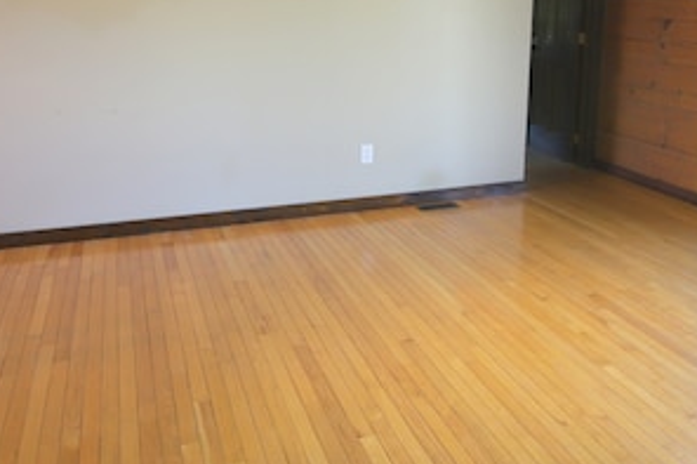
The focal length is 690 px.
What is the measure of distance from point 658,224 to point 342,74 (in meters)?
2.21

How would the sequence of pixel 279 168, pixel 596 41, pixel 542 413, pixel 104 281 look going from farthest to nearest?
pixel 596 41, pixel 279 168, pixel 104 281, pixel 542 413

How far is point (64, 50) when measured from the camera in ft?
12.6

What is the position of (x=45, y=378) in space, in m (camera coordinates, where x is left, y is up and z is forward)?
(1.09, -0.51, 2.75)

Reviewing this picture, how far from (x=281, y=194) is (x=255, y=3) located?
1.19 metres

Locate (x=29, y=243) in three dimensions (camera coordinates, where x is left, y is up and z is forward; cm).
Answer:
(175, -3, 409)

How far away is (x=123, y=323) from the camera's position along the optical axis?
3.15 metres

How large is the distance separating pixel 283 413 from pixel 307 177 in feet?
7.24

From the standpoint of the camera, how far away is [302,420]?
7.99 feet

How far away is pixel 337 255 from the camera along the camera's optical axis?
3.87 metres

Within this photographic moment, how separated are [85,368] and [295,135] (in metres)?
2.01

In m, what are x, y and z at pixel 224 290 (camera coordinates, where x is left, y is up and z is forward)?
(0.57, -0.26, 3.46)

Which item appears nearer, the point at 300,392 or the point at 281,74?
the point at 300,392

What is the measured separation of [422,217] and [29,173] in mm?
2287

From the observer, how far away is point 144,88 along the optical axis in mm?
4006

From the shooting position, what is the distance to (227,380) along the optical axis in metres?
2.68

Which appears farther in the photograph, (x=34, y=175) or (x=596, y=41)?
(x=596, y=41)

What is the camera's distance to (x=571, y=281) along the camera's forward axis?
3.45m

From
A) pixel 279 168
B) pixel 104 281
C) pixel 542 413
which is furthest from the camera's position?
pixel 279 168

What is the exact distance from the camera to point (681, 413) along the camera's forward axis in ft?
7.72

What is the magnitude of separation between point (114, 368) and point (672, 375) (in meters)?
2.09

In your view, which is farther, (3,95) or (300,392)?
(3,95)

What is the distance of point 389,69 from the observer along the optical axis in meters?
4.39
